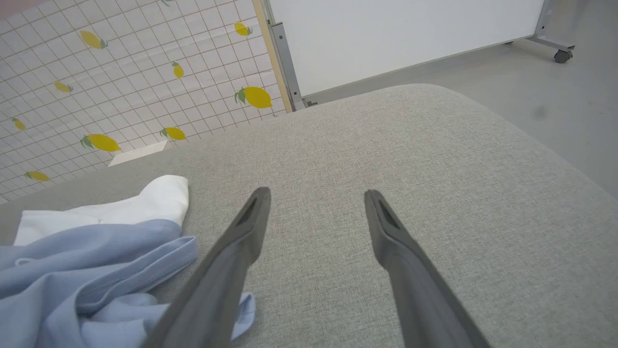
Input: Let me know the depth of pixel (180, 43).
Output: Estimated at 68.5 cm.
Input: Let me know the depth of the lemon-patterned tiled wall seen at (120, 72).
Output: Estimated at 70.4 cm.
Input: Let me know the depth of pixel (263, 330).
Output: Estimated at 15.8 cm.
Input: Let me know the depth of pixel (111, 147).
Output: Estimated at 85.5 cm.
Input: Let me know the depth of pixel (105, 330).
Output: Estimated at 12.6 cm.
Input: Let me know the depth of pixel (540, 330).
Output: Estimated at 13.5 cm.
